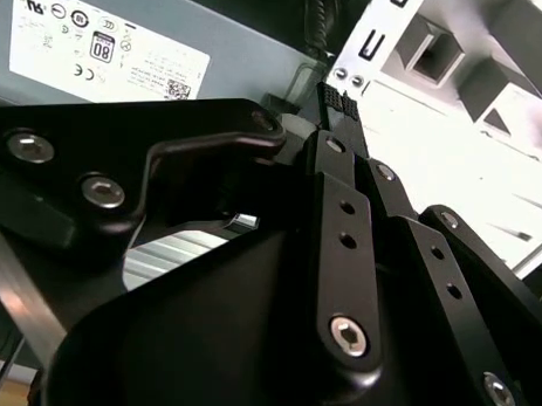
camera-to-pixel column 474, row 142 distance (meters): 0.393
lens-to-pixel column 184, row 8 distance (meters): 0.182
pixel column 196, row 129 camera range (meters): 0.103
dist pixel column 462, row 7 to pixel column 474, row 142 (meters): 0.121
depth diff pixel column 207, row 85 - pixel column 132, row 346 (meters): 0.141
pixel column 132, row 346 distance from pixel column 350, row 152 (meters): 0.087
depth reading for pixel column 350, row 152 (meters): 0.131
